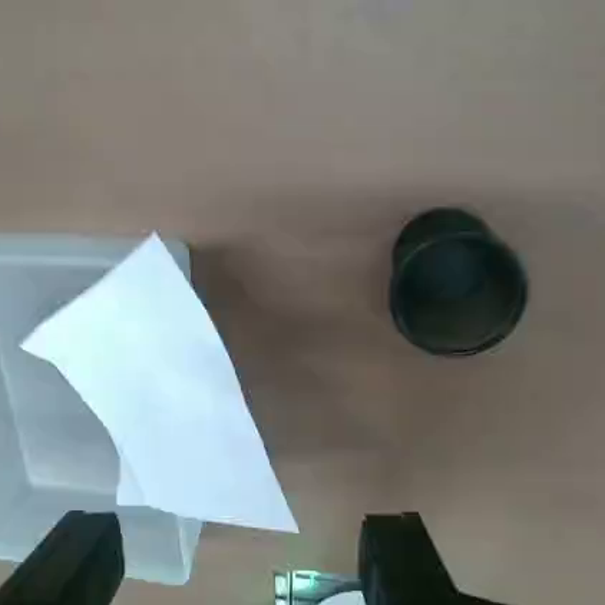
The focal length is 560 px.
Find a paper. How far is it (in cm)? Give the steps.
Pixel: (136, 343)
Endpoints: (88, 288), (234, 523)
Span in pixels = √((234 - 88)² + (523 - 288)²) = 277 px
Actual span ≈ 21.3 cm
Depth = focal length · actual span / span in pixels = 560 · 21.3 / 277 = 43.1 cm
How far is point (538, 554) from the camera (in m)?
0.571
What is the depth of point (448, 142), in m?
0.418
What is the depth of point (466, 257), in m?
0.441
